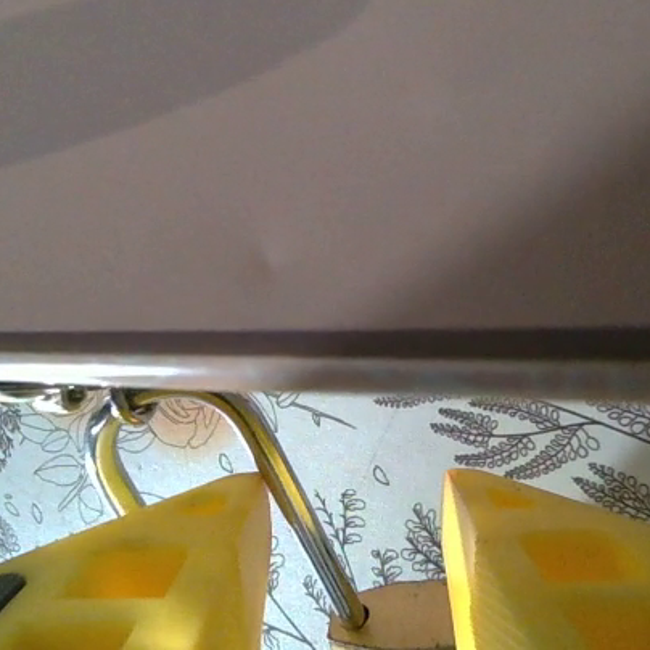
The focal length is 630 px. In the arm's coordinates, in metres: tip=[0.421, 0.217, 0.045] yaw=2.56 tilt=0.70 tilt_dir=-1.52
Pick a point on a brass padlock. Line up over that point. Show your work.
Brass padlock: at (393, 625)
Going straight down, the gripper lands at: (424, 463)
Error right in the image ≈ -0.008 m
Error up in the image ≈ -0.032 m
Image right, in the arm's axes = (cos(yaw), sin(yaw)) = (cos(2.56), sin(2.56)) = (-0.836, 0.549)
Image up, in the arm's axes = (-sin(yaw), cos(yaw)) = (-0.549, -0.836)
Move = error right * image right + error up * image up = -0.008 * (-0.836, 0.549) + (-0.032) * (-0.549, -0.836) = (0.024, 0.022) m
Goal = tip + move = (0.421, 0.217) + (0.024, 0.022) = (0.445, 0.239) m
Distance to move = sqrt(0.024^2 + 0.022^2) = 0.033 m
Lined up already (within 0.02 m)? 0.033 >= 0.02, so no
